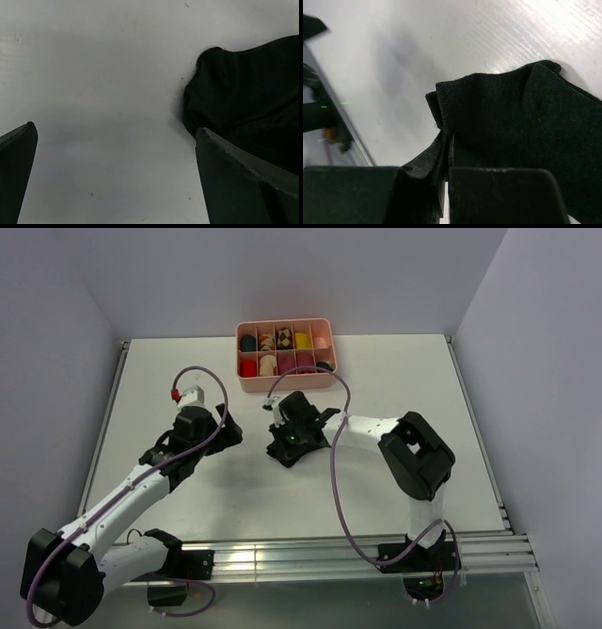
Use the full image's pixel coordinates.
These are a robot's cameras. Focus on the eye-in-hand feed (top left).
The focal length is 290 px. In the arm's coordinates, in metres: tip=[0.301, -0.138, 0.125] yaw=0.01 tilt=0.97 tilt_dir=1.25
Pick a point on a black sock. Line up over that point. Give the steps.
Black sock: pixel (248, 92)
Where the gripper would land: (64, 119)
Offset right in the image ≈ 0.202 m
Offset up in the image ≈ 0.027 m
Image right, in the arm's axes = (cos(yaw), sin(yaw)) = (cos(0.01), sin(0.01)) = (1.000, 0.010)
Image up, in the arm's axes = (-sin(yaw), cos(yaw)) = (-0.010, 1.000)
Move = offset right × image right + offset up × image up = 0.202 × (1.000, 0.010) + 0.027 × (-0.010, 1.000) = (0.202, 0.029) m
Target = tip + move = (0.301, -0.138) + (0.202, 0.029) = (0.503, -0.109) m
Distance to move = √(0.202² + 0.029²) = 0.204 m
Lined up already (within 0.02 m)? 0.204 ≥ 0.02, so no
